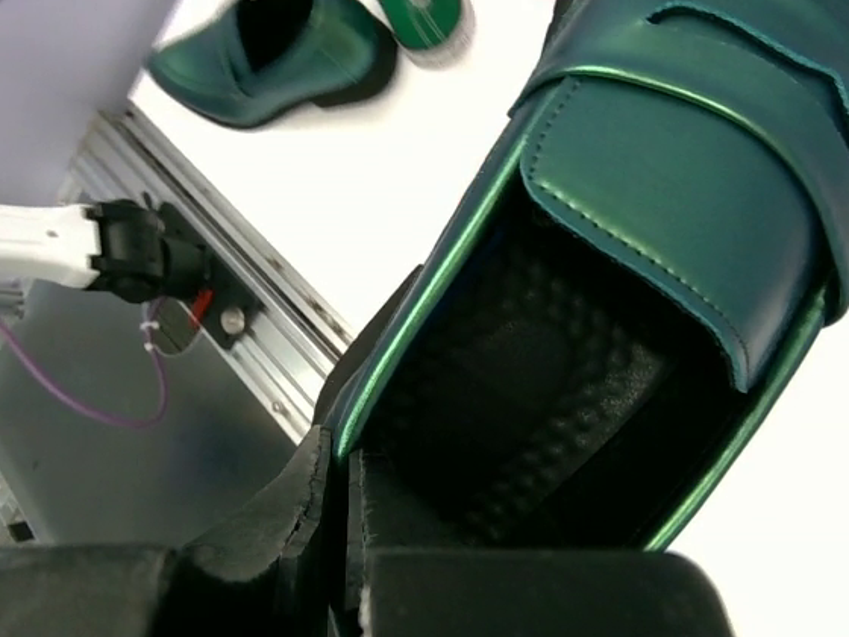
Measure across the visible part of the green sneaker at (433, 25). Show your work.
Real size ≈ 6.9 cm
Edges: (391, 25), (472, 25)
Size in the image = 472 − 391 = 81 px
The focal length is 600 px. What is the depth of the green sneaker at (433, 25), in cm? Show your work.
Distance = focal length × real size ÷ size in the image = 600 × 6.9 ÷ 81 = 51.1 cm
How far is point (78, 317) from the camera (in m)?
0.79
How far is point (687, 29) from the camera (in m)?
0.12
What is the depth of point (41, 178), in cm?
78.7
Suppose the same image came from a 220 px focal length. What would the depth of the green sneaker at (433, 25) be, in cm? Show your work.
Distance = focal length × real size ÷ size in the image = 220 × 6.9 ÷ 81 = 18.7 cm
